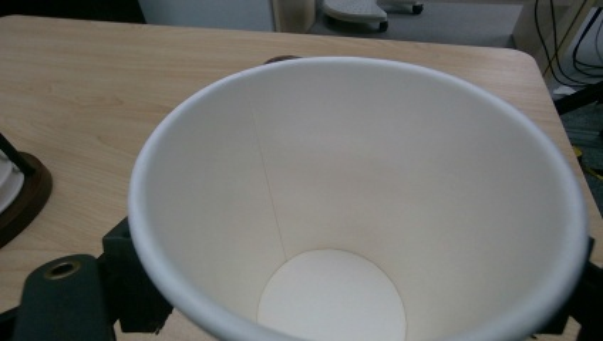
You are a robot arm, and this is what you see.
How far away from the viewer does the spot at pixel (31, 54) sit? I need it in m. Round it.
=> approx. 0.40 m
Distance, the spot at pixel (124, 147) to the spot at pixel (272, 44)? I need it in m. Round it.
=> approx. 0.21 m
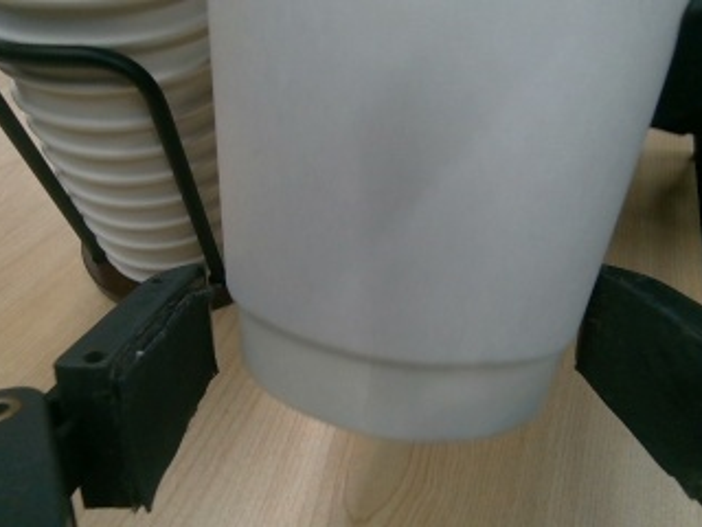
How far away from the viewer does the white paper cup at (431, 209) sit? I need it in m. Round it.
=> approx. 0.06 m
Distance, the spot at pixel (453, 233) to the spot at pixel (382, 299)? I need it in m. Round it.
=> approx. 0.02 m
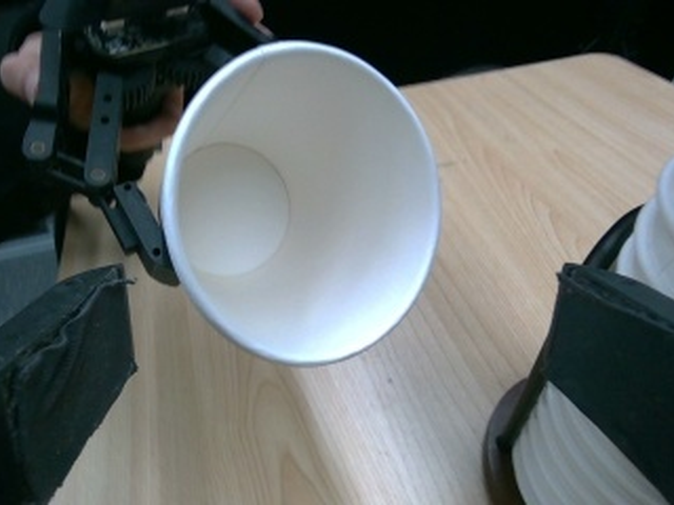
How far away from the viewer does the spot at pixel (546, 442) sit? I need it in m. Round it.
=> approx. 0.18 m
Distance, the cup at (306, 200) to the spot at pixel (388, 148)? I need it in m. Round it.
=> approx. 0.05 m
